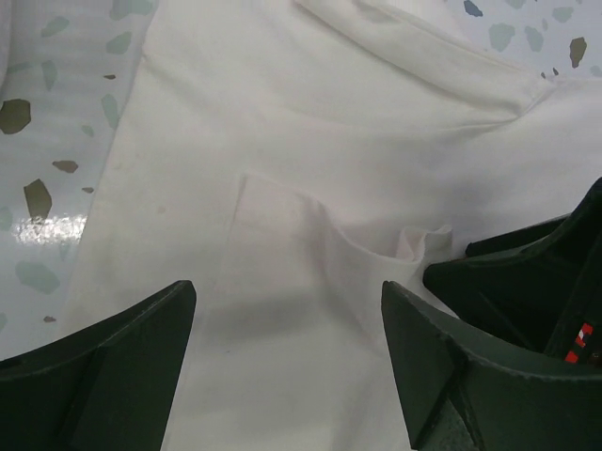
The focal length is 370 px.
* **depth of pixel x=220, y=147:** 20.1 centimetres
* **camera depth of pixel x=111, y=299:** 18.5 centimetres
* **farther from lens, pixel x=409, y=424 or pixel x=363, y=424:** Pixel x=363, y=424
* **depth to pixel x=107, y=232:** 18.6 centimetres
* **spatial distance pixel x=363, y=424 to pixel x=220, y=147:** 18.0 centimetres
